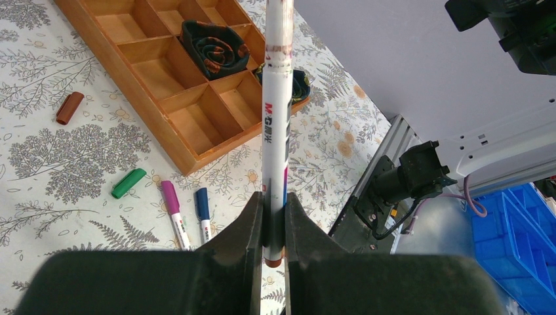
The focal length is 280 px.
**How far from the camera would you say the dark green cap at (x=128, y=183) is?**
31.4 cm

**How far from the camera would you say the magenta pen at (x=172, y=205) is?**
33.1 cm

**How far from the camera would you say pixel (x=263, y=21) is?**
61.8 cm

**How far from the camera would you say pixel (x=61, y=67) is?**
33.4 cm

